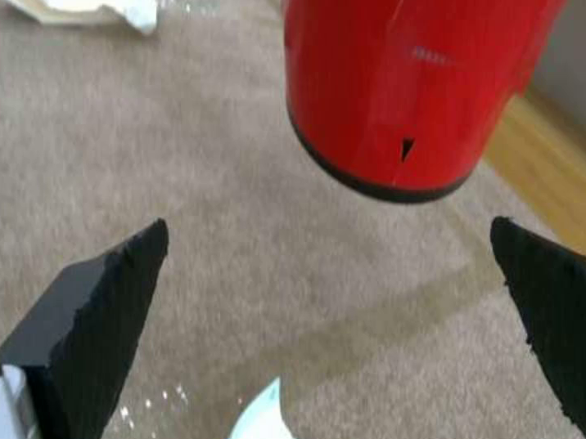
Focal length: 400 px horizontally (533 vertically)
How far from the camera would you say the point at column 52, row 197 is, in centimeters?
approximately 36.0 centimeters

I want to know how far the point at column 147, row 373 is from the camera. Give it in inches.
approximately 11.5 inches

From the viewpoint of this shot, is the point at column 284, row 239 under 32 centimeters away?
no

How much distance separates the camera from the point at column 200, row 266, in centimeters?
approximately 37.3 centimeters

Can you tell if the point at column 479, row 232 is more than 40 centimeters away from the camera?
yes

